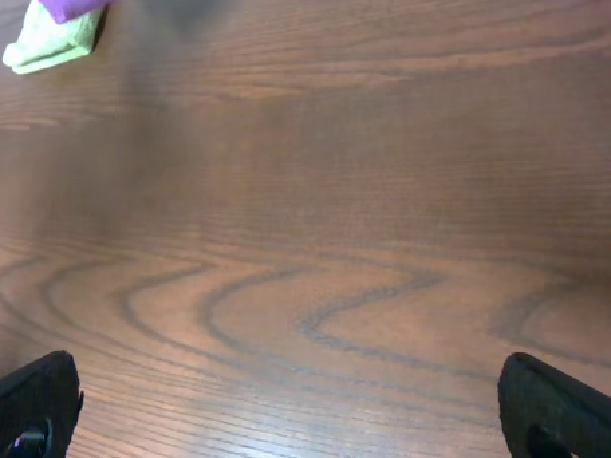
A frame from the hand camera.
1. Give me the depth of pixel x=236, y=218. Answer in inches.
Its depth is about 15.6 inches.
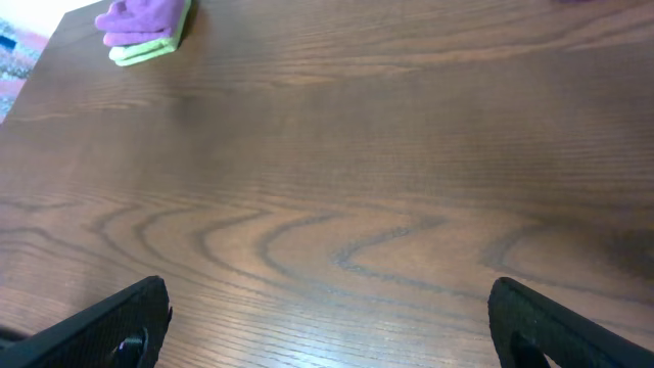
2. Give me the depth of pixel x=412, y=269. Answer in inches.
Its depth is about 12.0 inches.
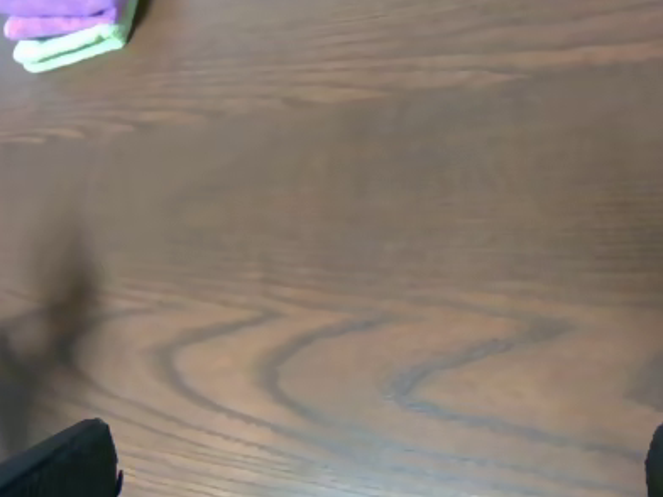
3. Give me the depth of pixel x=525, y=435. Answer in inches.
Its depth is about 11.3 inches.
